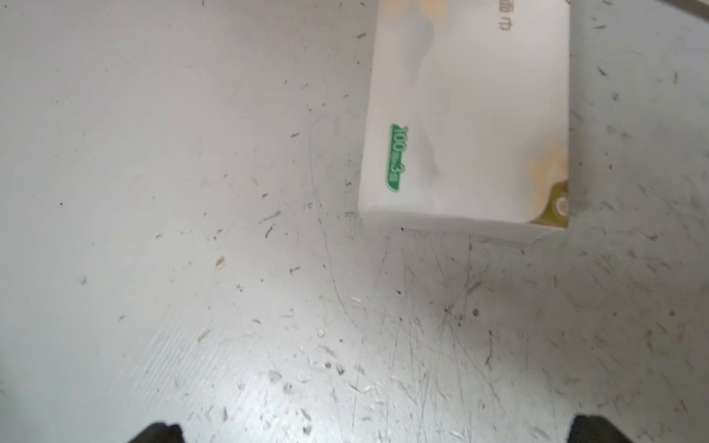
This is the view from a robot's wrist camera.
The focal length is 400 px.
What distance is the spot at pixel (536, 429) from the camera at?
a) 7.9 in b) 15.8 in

a)

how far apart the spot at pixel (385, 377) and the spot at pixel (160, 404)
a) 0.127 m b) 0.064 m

a)

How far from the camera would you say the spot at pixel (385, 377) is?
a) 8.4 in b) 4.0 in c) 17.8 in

a)

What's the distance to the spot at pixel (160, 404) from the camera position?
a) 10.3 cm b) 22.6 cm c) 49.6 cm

b)

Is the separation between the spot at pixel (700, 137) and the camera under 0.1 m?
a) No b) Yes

a)

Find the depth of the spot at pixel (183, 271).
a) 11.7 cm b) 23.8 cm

b)

